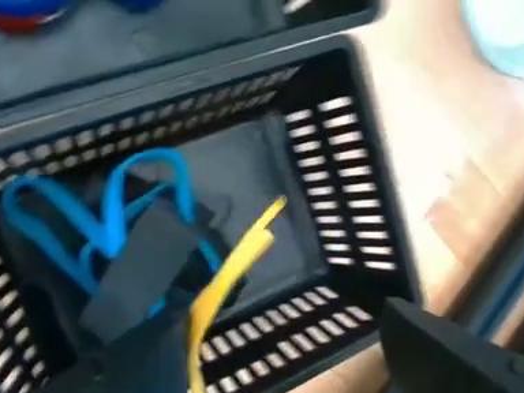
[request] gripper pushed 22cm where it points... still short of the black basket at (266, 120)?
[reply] nope
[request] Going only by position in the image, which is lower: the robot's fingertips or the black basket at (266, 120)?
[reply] the robot's fingertips
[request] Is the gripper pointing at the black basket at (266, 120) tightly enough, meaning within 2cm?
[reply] nope
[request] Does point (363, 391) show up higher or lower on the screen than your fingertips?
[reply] lower
